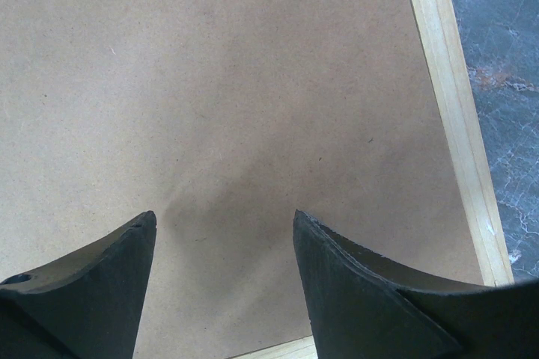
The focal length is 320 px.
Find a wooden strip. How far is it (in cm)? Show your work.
Location: (471, 164)
Endpoints: (449, 144), (481, 136)
Apparent size = √((481 - 449)² + (144 - 136)²) = 33 px
True size ≈ 1.6 cm
Depth = focal length · true size / apparent size = 320 · 1.6 / 33 = 15.5 cm
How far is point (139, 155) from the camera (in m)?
0.163
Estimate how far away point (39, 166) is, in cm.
16.6
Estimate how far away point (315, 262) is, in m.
0.112
